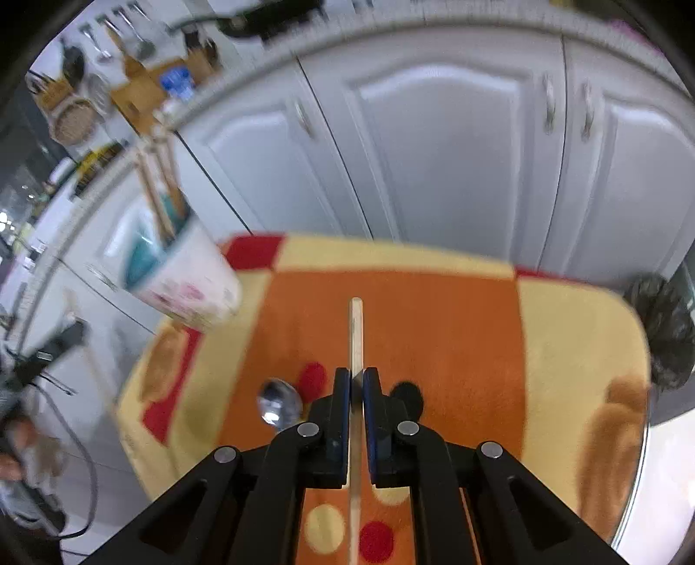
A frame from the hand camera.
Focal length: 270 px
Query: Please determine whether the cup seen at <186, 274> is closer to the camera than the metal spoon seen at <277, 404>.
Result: No
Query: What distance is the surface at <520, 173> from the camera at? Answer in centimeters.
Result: 37.0 centimeters
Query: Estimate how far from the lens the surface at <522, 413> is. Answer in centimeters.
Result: 14.8 centimeters
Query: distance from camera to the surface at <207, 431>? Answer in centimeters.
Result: 22.1 centimeters
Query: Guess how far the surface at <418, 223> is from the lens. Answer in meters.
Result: 0.596 meters
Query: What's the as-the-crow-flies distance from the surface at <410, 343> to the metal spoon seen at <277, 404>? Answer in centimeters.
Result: 11.4 centimeters
